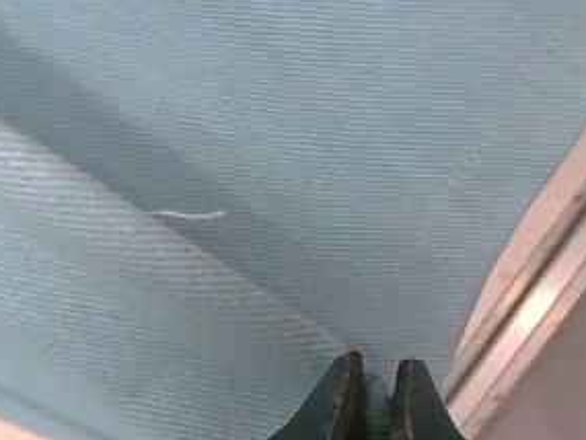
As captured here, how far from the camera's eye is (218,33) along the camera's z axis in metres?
0.23

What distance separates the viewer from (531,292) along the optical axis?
0.27 m

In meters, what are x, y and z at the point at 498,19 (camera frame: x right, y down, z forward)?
(0.062, -0.060, 0.240)

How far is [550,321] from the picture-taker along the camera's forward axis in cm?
27.1

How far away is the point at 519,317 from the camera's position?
268 mm

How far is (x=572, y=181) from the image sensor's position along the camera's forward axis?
25.1 centimetres

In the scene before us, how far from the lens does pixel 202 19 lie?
231 mm

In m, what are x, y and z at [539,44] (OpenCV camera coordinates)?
(0.075, -0.053, 0.241)

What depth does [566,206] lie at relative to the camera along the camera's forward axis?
256 mm

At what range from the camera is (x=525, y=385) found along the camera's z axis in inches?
11.01

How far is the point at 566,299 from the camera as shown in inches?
10.49
